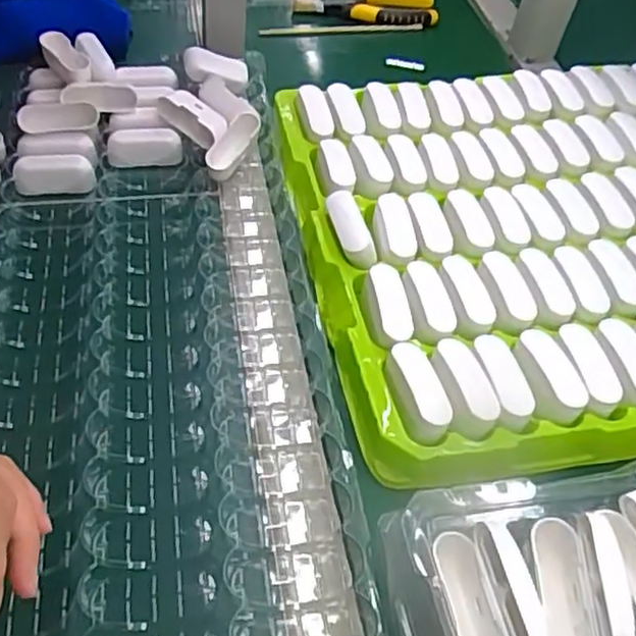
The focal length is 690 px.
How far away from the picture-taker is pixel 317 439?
44.3 centimetres

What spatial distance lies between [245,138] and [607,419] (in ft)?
1.14

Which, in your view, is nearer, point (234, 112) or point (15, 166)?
point (15, 166)

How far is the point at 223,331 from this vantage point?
48.2cm

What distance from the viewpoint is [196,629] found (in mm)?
371

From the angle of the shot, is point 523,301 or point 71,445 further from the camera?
point 523,301

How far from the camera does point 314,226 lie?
0.54 m

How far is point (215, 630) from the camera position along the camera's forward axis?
0.37 m

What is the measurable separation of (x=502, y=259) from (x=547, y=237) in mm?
47

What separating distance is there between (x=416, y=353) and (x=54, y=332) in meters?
0.25

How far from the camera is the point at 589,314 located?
507 mm

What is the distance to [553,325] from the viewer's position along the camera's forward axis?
1.635ft

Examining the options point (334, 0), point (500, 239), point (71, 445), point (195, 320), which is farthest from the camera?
point (334, 0)

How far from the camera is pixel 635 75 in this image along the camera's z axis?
68.8 cm

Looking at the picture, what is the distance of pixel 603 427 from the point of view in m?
0.46

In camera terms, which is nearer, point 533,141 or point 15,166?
point 15,166

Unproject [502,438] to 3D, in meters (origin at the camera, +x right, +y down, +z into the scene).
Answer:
(0.114, 0.075, 0.441)

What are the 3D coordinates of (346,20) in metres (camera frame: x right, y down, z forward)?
(0.032, -0.343, 0.778)

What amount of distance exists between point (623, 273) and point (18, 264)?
455 millimetres

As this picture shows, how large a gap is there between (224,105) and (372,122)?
0.444ft

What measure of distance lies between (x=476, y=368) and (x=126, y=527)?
0.24 metres

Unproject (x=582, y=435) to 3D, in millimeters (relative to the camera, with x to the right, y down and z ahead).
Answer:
(167, 74, 455)

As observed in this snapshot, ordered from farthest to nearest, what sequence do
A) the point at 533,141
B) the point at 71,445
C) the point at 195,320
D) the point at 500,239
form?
the point at 533,141 > the point at 500,239 > the point at 195,320 > the point at 71,445
